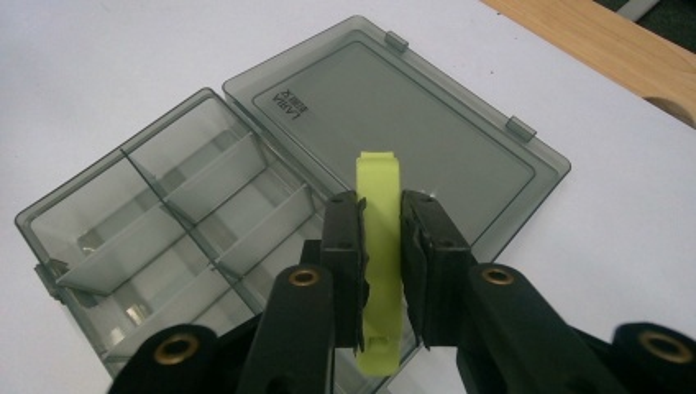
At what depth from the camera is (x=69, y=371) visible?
0.198m

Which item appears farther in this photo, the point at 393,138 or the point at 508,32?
the point at 508,32

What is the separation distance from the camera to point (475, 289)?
6.3 centimetres

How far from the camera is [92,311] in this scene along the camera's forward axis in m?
0.192

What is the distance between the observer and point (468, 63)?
28.1 cm

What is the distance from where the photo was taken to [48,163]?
254 mm

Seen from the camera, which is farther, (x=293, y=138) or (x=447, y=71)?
(x=447, y=71)

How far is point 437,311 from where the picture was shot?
72mm

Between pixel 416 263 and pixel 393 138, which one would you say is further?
pixel 393 138

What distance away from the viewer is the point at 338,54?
0.272m

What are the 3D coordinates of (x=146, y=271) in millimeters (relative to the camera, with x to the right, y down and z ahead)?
(-123, 46, 219)

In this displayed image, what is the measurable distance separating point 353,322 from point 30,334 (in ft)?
0.779

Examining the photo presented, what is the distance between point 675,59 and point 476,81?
17.9 cm

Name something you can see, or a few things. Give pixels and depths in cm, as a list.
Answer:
- box (140,222): 19.0 cm
- lid (394,123): 25.1 cm
- clip (378,238): 9.2 cm

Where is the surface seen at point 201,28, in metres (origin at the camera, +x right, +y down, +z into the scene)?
(-0.125, -0.144, 0.304)

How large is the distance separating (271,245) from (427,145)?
123 mm

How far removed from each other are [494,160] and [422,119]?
0.057 metres

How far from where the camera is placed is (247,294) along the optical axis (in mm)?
212
